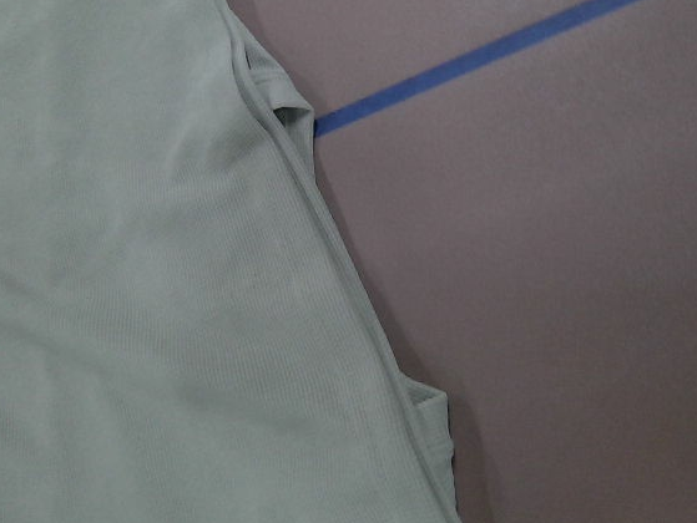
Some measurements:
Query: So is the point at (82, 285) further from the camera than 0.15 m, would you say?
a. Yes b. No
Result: a.
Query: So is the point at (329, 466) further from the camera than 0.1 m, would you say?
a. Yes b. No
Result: a.
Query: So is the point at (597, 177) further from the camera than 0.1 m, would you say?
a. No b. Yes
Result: b.
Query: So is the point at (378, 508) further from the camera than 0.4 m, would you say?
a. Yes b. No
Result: b.
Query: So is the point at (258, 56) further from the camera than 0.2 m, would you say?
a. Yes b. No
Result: a.
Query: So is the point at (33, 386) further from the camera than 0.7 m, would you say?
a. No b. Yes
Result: a.
